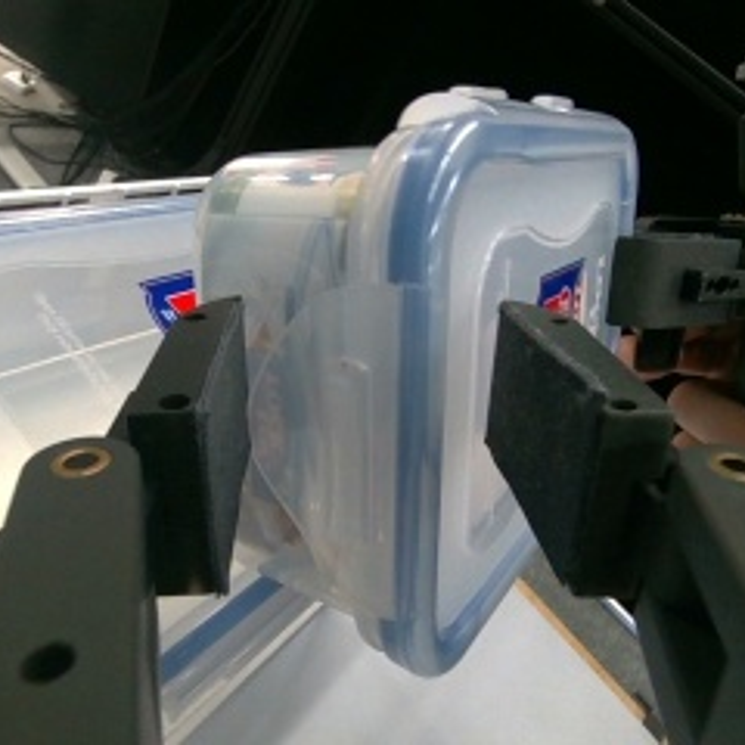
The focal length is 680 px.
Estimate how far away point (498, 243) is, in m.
0.125
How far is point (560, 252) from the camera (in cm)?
16.0
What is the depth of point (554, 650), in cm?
56.5
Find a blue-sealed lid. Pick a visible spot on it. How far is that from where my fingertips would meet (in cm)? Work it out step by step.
Where the fingertips would meet: at (386, 384), depth ≈ 11.2 cm
Blue-sealed lid: at (374, 246), depth ≈ 10.3 cm
Forward = object depth − fingertip depth = 10.3 − 11.2 = -0.9 cm
Right of the fingertips ≈ -0.3 cm
Down from the fingertips ≈ -2.1 cm
Distance = √(forward² + right² + down²) = √((-0.9)² + (-0.3)² + (-2.1)²) = 2.3 cm
